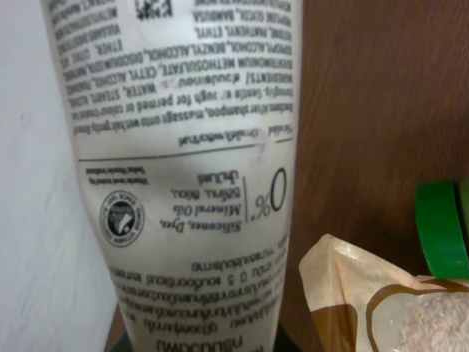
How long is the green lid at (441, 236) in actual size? About 61 mm.
